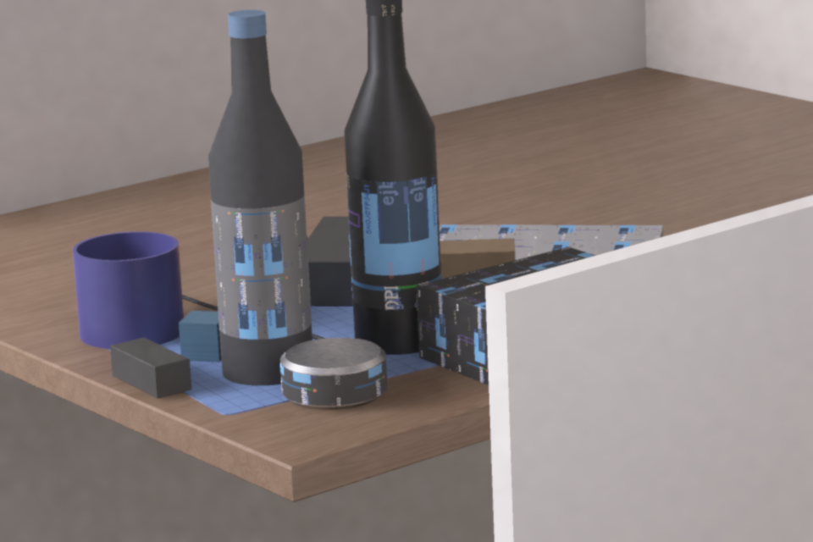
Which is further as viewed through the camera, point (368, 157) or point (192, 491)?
point (192, 491)

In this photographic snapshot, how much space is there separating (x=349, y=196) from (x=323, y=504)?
2.986 feet

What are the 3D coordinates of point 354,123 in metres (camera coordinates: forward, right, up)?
(2.259, -0.043, 0.122)

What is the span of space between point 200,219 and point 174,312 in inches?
15.20

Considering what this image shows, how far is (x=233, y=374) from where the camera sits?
2.24 meters

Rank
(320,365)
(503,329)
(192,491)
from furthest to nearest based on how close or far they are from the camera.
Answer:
(192,491) > (320,365) > (503,329)

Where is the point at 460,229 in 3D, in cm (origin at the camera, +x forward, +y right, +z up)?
(258.0, 5.1, 3.9)

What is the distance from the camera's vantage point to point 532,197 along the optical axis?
2.76 meters

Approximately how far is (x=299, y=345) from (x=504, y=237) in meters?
0.39

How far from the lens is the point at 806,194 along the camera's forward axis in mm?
2727

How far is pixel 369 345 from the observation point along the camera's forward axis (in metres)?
2.21

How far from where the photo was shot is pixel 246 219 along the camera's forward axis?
2.19m

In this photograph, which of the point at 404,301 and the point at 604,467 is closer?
the point at 604,467

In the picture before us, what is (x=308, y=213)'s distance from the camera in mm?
2737

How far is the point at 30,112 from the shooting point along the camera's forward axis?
9.127 feet

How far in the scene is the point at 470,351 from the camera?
87.43 inches

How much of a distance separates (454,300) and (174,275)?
0.27m
